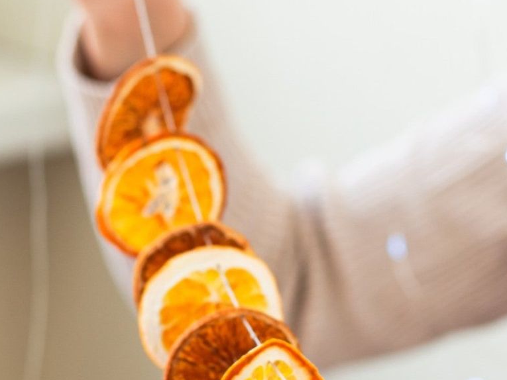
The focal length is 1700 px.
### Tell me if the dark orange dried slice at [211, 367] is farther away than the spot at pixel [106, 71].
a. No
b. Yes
a

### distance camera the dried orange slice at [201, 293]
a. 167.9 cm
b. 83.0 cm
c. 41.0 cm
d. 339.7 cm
b

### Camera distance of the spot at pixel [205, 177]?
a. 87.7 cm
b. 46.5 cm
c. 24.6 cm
a

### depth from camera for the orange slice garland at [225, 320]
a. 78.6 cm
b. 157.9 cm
a

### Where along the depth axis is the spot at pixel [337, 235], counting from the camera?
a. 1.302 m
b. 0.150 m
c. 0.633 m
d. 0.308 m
a

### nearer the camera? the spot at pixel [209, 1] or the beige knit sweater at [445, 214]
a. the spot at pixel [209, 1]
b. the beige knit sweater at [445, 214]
b

